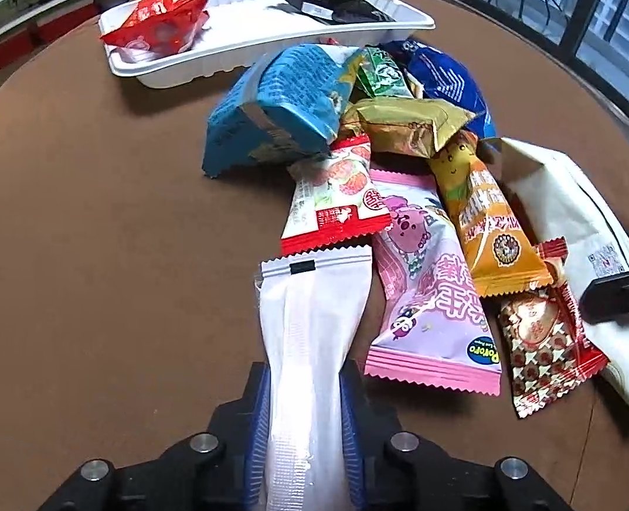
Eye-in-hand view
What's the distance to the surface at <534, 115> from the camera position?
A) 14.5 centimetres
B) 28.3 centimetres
B) 28.3 centimetres
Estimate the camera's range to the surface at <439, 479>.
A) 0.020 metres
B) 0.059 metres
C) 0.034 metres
B) 0.059 metres
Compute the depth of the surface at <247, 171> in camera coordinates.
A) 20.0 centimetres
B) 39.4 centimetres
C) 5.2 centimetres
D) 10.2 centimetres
A) 20.0 centimetres
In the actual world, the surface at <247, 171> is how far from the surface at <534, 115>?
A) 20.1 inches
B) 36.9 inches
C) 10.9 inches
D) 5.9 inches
C) 10.9 inches
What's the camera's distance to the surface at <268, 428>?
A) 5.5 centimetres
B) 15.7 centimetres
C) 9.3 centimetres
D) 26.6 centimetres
C) 9.3 centimetres
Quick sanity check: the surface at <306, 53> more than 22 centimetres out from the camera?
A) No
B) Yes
A) No
